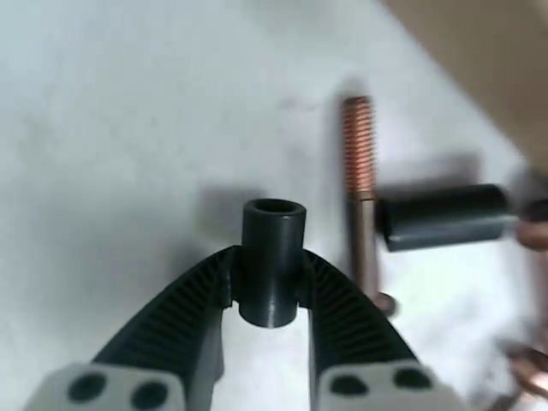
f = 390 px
Q: How far would I have to move to get from the upright black sleeve at [272, 256] to the copper bolt at [360, 197] in a straight line?
A: 3.3 centimetres
Q: What distance is the upright black sleeve at [272, 256] from the camera at?
A: 11.3 centimetres
Q: How far off is pixel [86, 350] from pixel [167, 144]?
A: 8.2 centimetres
Q: Identify whichever of pixel [21, 287] and pixel [137, 28] lies farther from the camera.
A: pixel [21, 287]
Q: The copper bolt at [360, 197] is how far from the camera?
A: 12.0 centimetres
Q: What depth would a depth sensor at the camera report for pixel [86, 350]?
A: 14.0 centimetres
